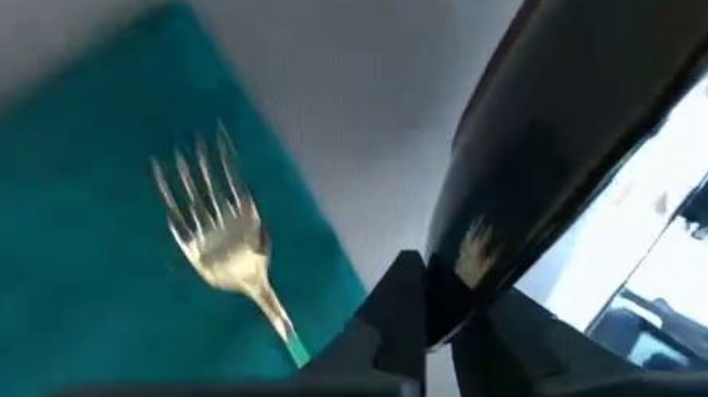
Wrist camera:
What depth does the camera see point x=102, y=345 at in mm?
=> Somewhere near 150 millimeters.
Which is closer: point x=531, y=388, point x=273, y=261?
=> Going with point x=531, y=388.
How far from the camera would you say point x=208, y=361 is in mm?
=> It's 176 millimeters away.
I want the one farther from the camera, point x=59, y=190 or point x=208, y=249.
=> Point x=208, y=249.
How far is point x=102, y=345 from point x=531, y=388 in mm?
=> It's about 132 millimeters.
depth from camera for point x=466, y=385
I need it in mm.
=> I'd say 85 millimeters.
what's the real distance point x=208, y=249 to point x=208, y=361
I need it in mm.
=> Approximately 40 millimeters.
